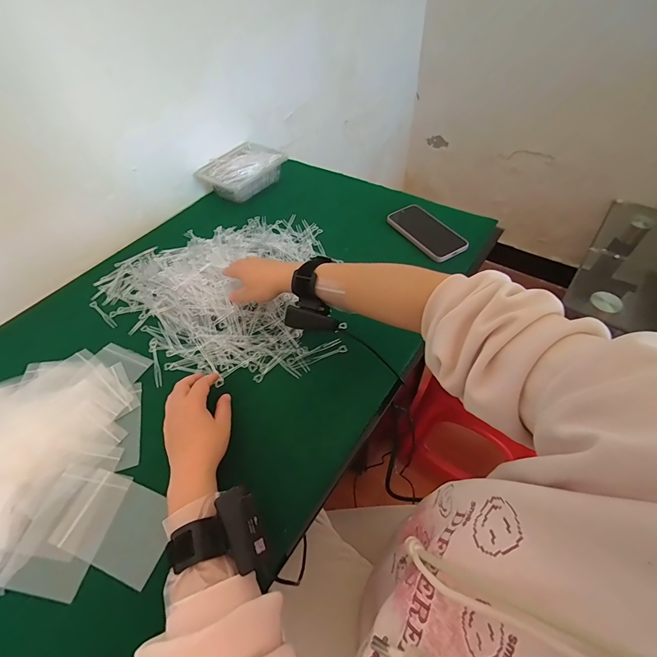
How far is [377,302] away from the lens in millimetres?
387

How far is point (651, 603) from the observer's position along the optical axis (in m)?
0.161

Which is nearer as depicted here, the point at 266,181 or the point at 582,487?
the point at 582,487

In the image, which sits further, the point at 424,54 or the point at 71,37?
the point at 424,54

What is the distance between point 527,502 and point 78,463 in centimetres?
47.4

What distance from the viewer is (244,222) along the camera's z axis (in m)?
0.716

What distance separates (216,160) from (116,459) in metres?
0.640

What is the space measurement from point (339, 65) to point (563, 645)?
1.207 m

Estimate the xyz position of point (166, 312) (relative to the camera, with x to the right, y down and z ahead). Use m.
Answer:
(-0.265, -0.026, 0.564)

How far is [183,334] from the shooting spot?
0.541 m

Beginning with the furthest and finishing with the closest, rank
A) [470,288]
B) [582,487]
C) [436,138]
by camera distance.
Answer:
[436,138] > [470,288] > [582,487]

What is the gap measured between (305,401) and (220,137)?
2.141 ft

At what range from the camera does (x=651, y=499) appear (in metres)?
0.178

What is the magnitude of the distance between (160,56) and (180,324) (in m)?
0.494

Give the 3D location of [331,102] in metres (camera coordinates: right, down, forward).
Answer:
(0.009, -0.662, 1.011)

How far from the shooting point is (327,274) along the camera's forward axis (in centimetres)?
43.0

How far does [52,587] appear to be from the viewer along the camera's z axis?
348 millimetres

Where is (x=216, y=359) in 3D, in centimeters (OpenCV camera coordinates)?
(-16.5, 4.6, 50.8)

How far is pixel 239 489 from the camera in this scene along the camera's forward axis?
1.093 ft

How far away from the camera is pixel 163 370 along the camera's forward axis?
50.8 cm

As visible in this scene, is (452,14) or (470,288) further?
(452,14)

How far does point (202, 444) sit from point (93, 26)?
2.100 ft

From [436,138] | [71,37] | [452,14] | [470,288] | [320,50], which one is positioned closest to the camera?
[470,288]
